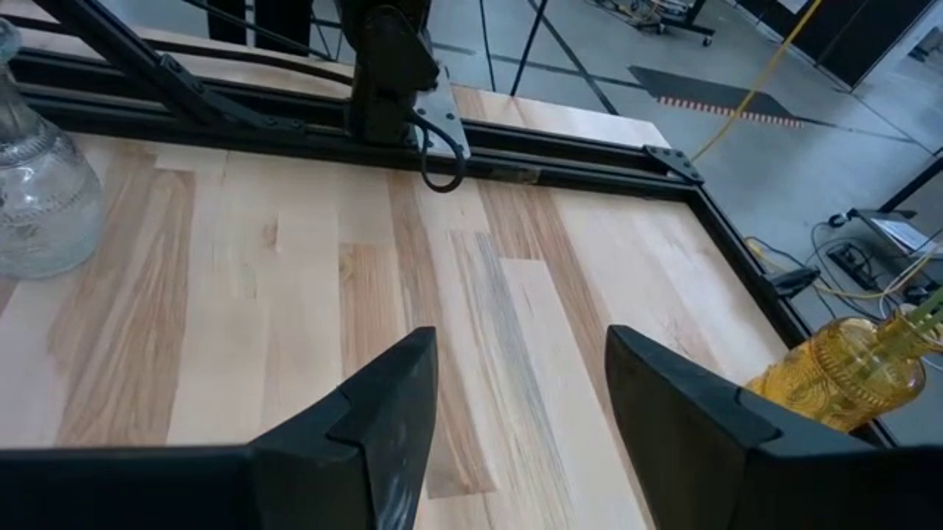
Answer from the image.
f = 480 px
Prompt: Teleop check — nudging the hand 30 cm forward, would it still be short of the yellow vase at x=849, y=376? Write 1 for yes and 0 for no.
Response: 0

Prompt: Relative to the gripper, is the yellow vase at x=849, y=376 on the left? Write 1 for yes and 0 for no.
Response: 0

